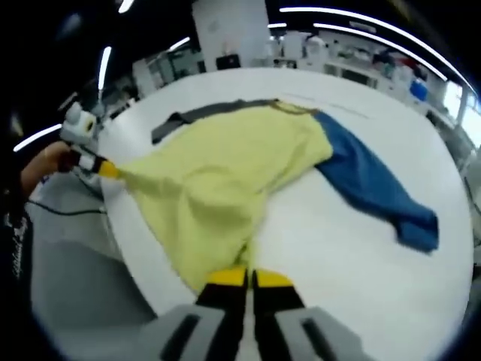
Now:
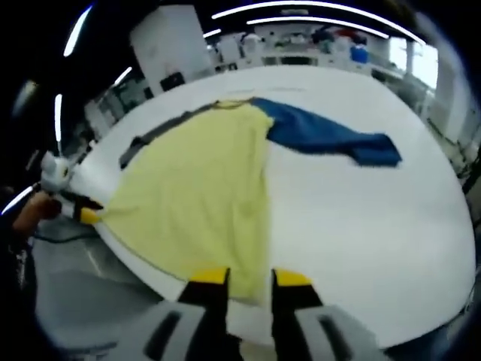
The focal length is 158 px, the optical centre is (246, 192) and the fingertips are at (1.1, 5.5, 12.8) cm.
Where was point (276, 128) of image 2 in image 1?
[332, 161]
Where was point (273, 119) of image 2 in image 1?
[332, 147]
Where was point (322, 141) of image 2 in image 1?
[377, 201]
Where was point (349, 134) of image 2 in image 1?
[407, 203]
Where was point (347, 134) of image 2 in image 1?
[406, 202]
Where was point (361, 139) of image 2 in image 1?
[417, 215]
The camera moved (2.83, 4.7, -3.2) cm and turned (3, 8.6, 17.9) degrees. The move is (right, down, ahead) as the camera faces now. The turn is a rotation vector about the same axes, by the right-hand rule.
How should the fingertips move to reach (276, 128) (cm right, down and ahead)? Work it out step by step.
Match in image 1: (332, 161)
Lens distortion: large, but it has little effect on this depth
Corrected for the turn = (332, 161) rotated by (-3, -8.6, -17.9) degrees = (292, 151)
Disparity in y = 151 − 128 = 23 px
Pixels from centre = 151 − 192 = -41 px
Depth = (focal length × move down − pixels from centre × move ahead) / disparity = (158 × 4.7 − (-41) × (-3.2)) / 23 = (742.6 − 131.2) / 23 = 611.4 / 23 = 26.6 cm
Right of the camera ≈ 5.5 cm
Down from the camera ≈ -11.6 cm
From the fingertips = (right, down, depth) − fingertips = (5.5, -11.6, 26.6) − (1.1, 5.5, 12.8) = (4.4, -17.1, 13.8) cm
Would closing now pinch that exact spot? no
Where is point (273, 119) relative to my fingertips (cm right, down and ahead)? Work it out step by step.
Match in image 1: (332, 147)
Lens distortion: large, but it has little effect on this depth
Corrected for the turn = (332, 147) rotated by (-3, -8.6, -17.9) degrees = (288, 139)
Disparity in y = 139 − 119 = 20 px
Pixels from centre = 139 − 192 = -53 px
Depth = (focal length × move down − pixels from centre × move ahead) / disparity = (158 × 4.7 − (-53) × (-3.2)) / 20 = (742.6 − 169.6) / 20 = 573 / 20 = 28.6 cm
Right of the camera ≈ 5.3 cm
Down from the camera ≈ -14.6 cm
From the fingertips = (right, down, depth) − fingertips = (5.3, -14.6, 28.6) − (1.1, 5.5, 12.8) = (4.2, -20.1, 15.8) cm
Would closing now pinch that exact spot? no
